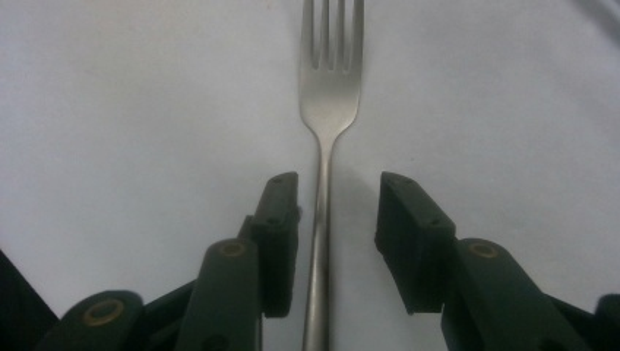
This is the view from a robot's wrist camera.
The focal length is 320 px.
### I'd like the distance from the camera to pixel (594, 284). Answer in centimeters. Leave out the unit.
12.1

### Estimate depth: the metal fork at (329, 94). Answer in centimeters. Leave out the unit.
12.6

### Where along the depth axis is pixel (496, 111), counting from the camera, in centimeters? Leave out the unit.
12.3

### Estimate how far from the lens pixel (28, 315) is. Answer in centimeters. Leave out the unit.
13.7

